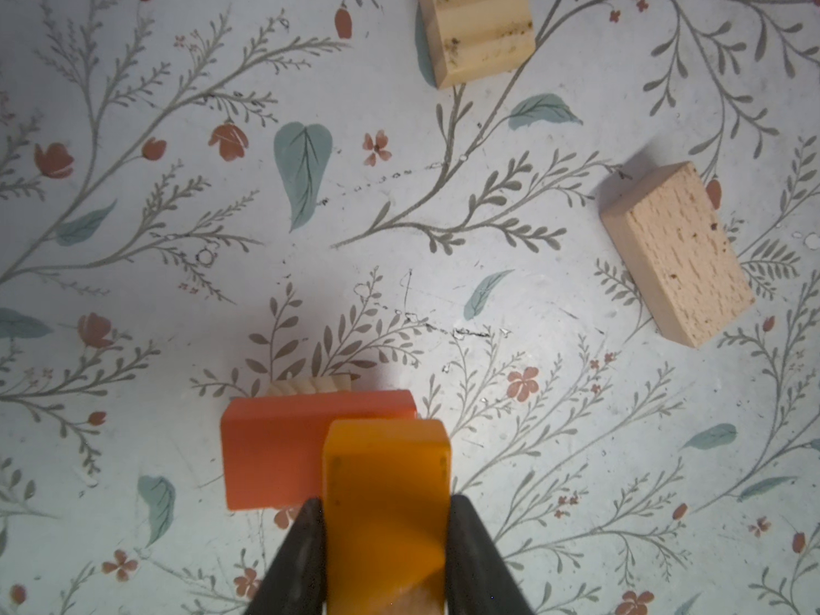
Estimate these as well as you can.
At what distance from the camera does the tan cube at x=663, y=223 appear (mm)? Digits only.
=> 132
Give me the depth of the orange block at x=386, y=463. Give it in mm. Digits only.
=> 82
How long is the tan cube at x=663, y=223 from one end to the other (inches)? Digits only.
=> 2.4
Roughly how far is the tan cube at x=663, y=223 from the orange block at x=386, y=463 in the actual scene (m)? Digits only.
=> 0.126
